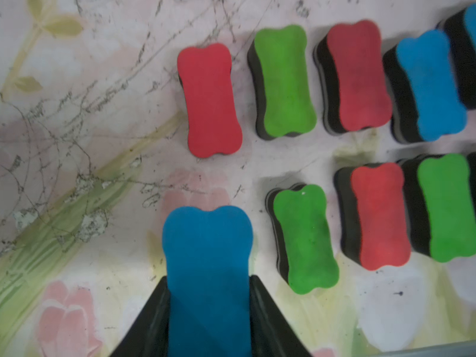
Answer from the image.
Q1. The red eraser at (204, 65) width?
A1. roughly 3.2 cm

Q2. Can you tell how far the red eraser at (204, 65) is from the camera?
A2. roughly 13.6 cm

